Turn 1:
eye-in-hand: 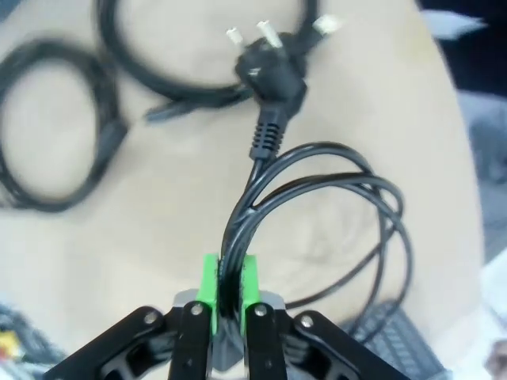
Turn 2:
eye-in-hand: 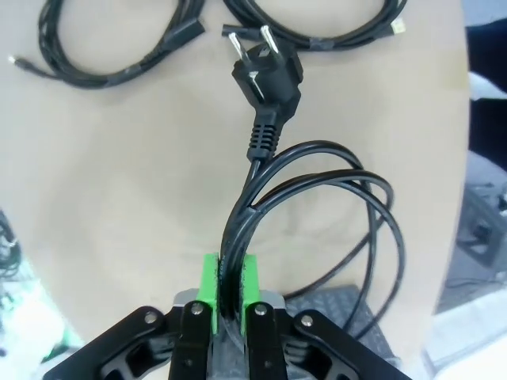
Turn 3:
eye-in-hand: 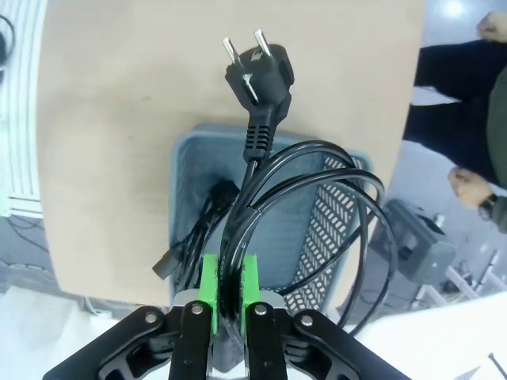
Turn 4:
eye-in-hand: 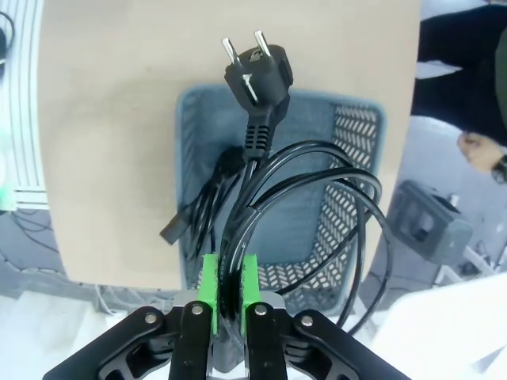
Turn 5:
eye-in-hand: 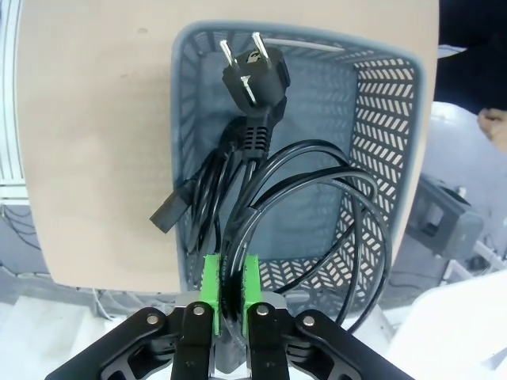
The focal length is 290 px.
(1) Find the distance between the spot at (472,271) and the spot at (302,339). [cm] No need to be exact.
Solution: 245
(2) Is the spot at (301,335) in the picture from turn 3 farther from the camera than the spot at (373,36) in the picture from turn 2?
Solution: nope
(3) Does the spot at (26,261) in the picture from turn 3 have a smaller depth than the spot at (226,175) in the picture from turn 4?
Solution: nope
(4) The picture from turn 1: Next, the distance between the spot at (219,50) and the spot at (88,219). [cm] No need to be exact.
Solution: 19
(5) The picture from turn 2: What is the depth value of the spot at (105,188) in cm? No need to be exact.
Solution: 28
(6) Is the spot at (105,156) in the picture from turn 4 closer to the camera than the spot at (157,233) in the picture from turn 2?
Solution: nope
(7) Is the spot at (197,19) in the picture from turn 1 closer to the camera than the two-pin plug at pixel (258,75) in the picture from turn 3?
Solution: nope
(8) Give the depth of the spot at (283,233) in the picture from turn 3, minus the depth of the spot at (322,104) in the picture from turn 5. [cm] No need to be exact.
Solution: 13
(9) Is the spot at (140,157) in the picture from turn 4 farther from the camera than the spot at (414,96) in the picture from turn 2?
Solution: yep
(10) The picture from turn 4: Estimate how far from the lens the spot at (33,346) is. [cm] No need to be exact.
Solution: 103
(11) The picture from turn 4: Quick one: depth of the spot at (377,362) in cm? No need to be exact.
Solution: 7
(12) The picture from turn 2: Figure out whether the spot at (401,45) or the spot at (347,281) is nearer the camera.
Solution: spot at (401,45)
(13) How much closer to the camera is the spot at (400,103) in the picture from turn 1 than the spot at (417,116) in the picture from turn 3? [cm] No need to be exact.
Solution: 51
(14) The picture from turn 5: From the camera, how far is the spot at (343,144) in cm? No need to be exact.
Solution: 36
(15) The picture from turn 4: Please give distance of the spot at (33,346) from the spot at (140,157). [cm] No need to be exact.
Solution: 147
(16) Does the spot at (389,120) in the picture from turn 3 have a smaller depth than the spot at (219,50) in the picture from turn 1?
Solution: nope
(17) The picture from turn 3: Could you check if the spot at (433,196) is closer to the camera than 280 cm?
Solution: yep
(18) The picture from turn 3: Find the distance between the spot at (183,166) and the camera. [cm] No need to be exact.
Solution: 33
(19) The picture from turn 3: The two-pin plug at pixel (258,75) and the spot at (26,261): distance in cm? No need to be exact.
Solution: 193
